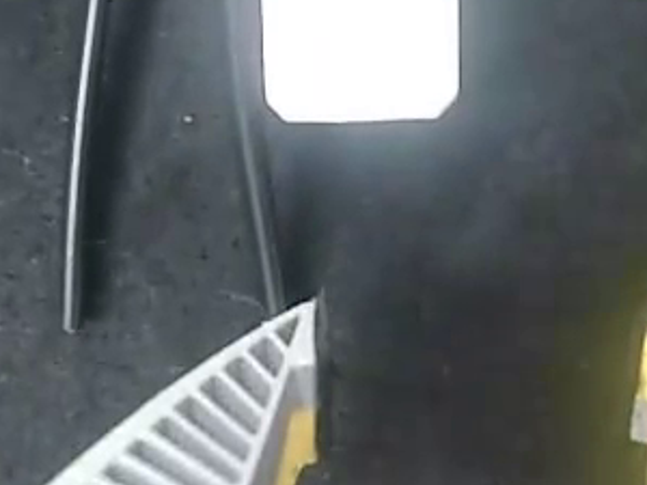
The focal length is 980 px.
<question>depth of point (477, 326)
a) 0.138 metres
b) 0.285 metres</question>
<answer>a) 0.138 metres</answer>
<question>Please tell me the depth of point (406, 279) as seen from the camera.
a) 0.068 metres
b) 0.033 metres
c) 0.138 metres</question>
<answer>c) 0.138 metres</answer>
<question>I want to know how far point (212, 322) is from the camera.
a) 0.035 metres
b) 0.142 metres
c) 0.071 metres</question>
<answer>b) 0.142 metres</answer>
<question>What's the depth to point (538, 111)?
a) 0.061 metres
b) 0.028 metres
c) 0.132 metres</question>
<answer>c) 0.132 metres</answer>
